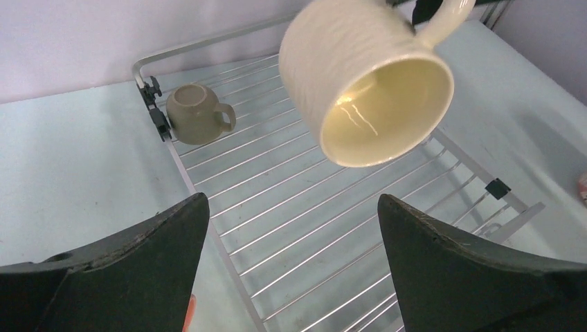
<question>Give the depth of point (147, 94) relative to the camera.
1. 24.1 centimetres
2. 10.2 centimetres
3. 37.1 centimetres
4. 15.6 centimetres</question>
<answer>3</answer>
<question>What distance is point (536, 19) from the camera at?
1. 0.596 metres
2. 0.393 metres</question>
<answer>1</answer>
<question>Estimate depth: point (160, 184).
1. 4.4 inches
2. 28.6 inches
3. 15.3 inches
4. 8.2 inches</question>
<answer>3</answer>
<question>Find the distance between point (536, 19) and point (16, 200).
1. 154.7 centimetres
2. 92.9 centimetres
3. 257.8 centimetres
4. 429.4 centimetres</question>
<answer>2</answer>
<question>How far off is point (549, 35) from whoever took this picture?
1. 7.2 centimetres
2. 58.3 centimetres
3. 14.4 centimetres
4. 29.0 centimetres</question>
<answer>2</answer>
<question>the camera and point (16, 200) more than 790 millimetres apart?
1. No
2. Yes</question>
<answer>1</answer>
